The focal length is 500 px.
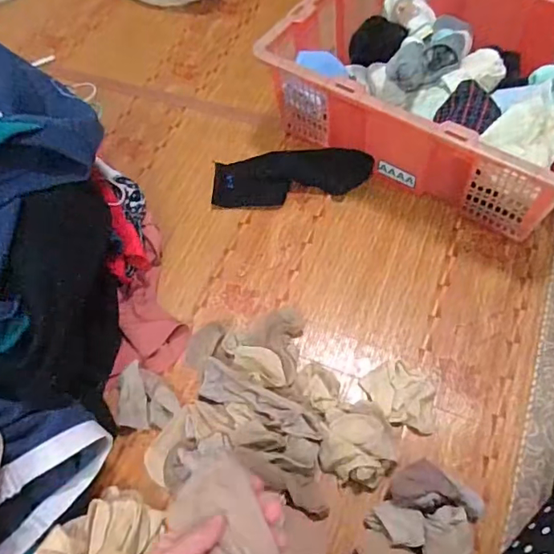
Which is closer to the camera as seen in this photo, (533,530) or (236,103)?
(533,530)

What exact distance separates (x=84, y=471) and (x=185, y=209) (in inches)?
15.44

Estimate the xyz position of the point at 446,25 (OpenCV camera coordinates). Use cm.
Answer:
(26.2, -39.1, 78.1)

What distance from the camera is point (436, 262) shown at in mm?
690

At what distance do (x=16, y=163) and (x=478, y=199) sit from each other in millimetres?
573

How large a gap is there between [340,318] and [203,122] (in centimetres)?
42.1

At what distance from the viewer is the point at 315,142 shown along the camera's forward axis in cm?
78.4

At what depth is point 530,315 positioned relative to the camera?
64.9 cm

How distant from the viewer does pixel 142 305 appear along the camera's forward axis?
0.681 m

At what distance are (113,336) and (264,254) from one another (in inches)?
9.10

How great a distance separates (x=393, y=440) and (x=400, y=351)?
0.123 metres

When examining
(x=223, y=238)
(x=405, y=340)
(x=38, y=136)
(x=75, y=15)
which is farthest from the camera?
(x=75, y=15)

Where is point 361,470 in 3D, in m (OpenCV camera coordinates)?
(0.091, 0.207, 0.537)

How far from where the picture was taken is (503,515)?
0.547m

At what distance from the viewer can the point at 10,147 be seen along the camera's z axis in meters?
0.548

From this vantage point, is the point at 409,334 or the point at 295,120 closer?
the point at 409,334

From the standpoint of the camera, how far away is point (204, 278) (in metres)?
0.706

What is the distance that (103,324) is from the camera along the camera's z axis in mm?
619

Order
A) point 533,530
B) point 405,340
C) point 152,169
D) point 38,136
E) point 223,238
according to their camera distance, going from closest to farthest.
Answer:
point 533,530
point 38,136
point 405,340
point 223,238
point 152,169

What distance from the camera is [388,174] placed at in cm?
74.1

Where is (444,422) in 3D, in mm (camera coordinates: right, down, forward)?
(197, 171, 591)

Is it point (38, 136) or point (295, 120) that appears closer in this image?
point (38, 136)

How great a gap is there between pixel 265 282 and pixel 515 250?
34.8 cm
